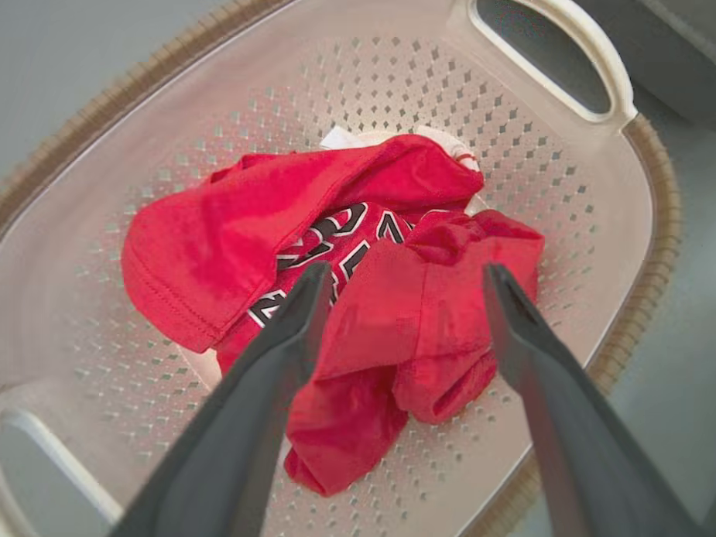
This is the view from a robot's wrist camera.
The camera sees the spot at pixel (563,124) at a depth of 0.199m.
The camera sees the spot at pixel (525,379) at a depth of 0.079m.
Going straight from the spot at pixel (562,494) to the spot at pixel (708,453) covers 0.387m.
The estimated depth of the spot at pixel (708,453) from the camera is 0.302m.
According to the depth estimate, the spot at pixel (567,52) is 0.366m from the camera.
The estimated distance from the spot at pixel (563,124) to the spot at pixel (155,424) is 0.278m.
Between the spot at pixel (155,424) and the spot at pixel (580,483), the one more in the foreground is the spot at pixel (580,483).
